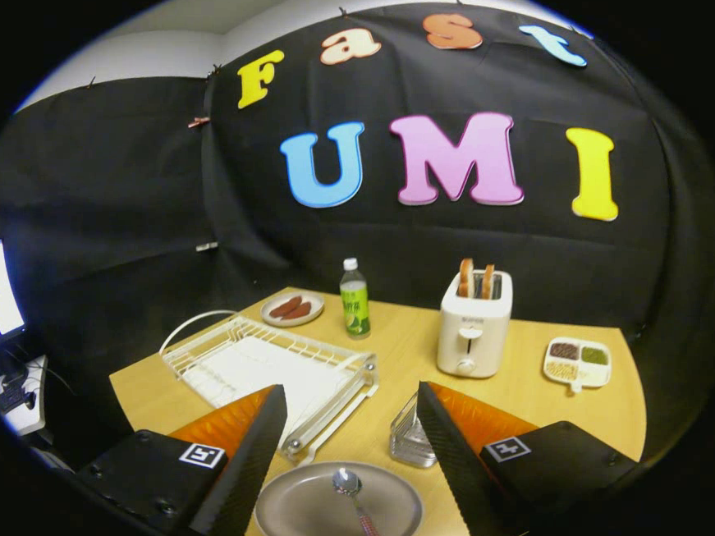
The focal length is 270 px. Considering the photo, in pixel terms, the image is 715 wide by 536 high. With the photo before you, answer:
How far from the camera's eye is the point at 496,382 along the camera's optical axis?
1.349ft

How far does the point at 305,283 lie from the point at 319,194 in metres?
0.386

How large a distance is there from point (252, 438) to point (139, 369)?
0.705 m

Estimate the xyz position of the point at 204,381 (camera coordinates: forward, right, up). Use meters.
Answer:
(0.459, -0.328, -0.274)

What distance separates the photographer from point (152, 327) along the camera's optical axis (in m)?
0.851

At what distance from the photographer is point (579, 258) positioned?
578 mm

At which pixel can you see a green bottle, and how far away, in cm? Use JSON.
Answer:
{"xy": [355, 303], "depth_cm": 59.2}

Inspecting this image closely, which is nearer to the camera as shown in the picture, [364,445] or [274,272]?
[364,445]

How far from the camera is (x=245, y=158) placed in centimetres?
92.3

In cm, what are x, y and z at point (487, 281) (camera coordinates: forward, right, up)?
(44.8, 23.5, -2.5)

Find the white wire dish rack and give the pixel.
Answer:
[271,368]

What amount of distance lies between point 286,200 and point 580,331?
1.042 m

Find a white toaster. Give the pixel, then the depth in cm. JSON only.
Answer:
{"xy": [474, 324], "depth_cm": 40.0}

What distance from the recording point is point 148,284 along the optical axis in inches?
33.60

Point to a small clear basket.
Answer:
(411,440)

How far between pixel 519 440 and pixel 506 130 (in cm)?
77.9

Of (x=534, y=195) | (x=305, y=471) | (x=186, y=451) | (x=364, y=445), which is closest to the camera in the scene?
(x=186, y=451)

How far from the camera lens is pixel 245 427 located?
0.087 m

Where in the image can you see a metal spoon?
[346,481]

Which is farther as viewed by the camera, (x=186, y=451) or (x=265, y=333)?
(x=265, y=333)

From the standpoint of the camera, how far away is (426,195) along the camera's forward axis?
712mm

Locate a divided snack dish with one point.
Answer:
[578,362]

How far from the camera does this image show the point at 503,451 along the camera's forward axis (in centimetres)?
5.9
